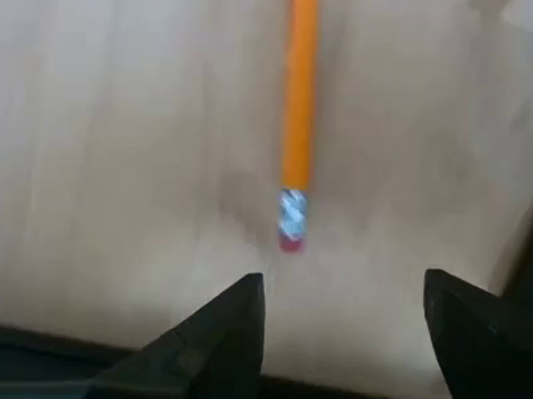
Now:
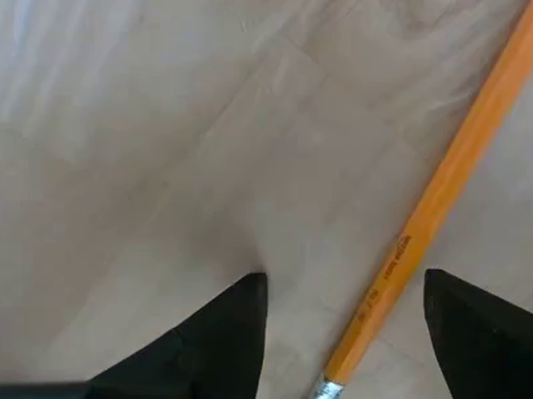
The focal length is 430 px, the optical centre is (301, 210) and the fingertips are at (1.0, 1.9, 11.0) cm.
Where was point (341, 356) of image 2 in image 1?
[290, 156]
